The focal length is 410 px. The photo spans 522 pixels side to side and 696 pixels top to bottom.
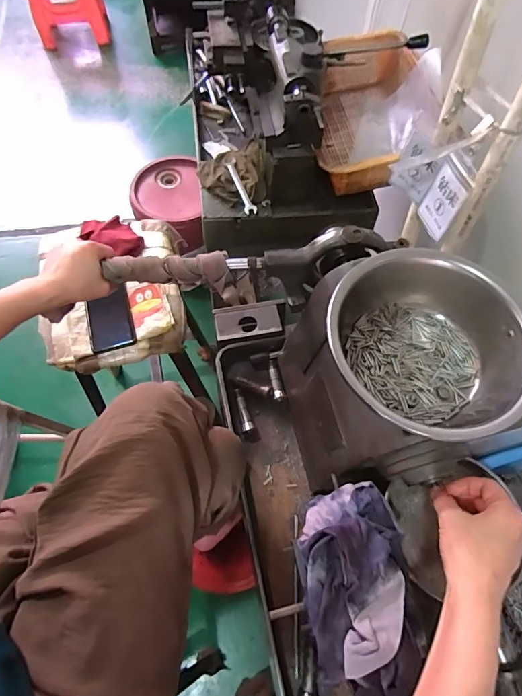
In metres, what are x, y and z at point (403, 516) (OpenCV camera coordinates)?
(0.156, 0.185, 0.441)

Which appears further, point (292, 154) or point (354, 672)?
point (292, 154)

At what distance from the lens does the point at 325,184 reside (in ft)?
2.919

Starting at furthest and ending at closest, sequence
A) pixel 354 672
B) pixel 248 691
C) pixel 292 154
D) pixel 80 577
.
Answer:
pixel 248 691 > pixel 292 154 > pixel 80 577 > pixel 354 672

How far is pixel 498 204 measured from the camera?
0.788 metres

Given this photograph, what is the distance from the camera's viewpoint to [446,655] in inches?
10.74

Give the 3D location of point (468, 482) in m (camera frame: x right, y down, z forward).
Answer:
(0.195, 0.126, 0.378)

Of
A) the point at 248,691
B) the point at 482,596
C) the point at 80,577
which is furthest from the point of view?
the point at 248,691

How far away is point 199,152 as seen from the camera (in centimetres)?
97.1

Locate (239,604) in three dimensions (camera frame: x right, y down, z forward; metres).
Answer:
(-0.058, 0.714, 1.118)

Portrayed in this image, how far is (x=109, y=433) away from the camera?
1.338 ft

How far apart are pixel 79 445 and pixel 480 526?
1.270ft

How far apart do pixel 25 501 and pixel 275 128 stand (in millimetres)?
732

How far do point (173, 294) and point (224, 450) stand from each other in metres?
0.362

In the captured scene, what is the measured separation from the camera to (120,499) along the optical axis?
1.269ft

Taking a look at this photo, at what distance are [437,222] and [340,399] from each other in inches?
11.88

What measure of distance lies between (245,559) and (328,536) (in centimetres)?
55.8

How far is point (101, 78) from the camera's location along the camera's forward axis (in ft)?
7.622

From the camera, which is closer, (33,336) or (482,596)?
(482,596)

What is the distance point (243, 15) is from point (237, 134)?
0.772 feet

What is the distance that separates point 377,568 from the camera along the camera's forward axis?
36.0 centimetres

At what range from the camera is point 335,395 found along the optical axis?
468 millimetres
